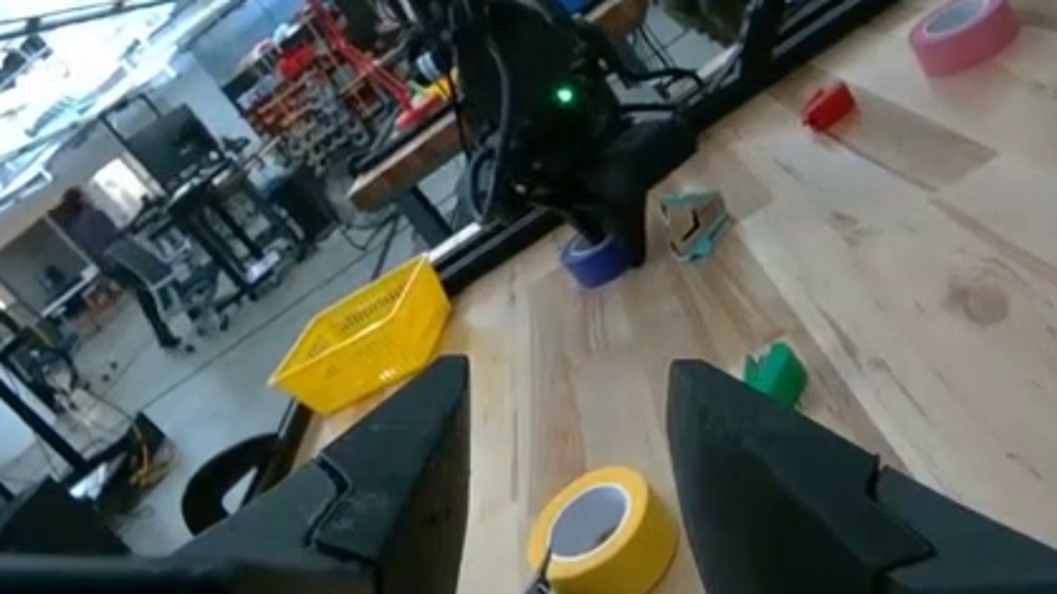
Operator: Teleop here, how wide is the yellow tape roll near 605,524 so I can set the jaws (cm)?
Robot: Around 5.6 centimeters.
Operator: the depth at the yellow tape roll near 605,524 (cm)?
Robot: Around 35.0 centimeters.
